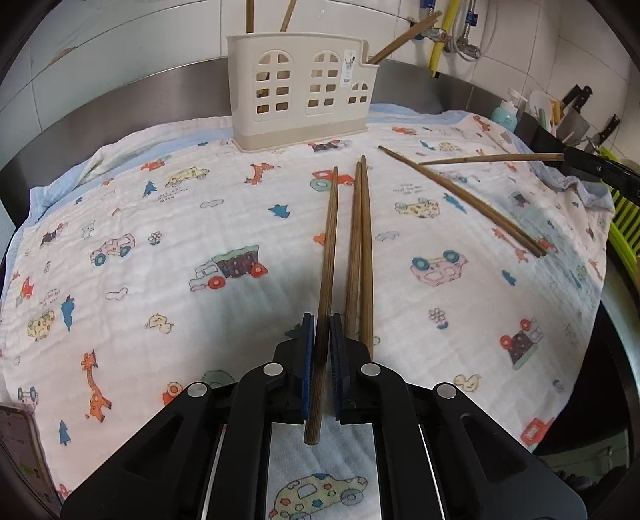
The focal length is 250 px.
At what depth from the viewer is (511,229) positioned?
216 millimetres

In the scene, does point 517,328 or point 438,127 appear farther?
point 438,127

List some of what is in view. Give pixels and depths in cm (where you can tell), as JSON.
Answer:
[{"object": "brown wooden chopstick", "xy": [327, 256], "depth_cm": 17.0}, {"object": "holder", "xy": [300, 88], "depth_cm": 22.6}, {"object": "green rack", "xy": [624, 216]}, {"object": "cartoon-print cloth", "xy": [159, 240], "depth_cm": 16.7}]

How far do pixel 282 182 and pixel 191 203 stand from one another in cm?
8.8

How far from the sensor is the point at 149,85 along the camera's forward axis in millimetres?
211

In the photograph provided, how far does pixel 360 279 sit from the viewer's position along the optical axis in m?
0.161

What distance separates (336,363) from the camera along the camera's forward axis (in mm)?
85

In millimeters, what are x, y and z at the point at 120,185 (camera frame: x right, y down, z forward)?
(-244, -88, 212)

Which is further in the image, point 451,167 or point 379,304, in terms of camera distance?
point 451,167

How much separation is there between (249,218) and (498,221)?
255 millimetres

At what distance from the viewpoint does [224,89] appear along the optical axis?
0.278 meters

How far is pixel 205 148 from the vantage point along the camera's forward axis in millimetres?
264

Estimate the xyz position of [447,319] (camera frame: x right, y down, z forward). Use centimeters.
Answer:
(8.3, 4.1, 14.7)

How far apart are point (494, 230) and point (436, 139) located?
0.732 ft

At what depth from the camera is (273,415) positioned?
0.212 ft

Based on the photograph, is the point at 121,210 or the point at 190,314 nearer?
the point at 190,314

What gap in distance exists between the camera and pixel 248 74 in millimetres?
187

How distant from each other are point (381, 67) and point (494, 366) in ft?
1.621
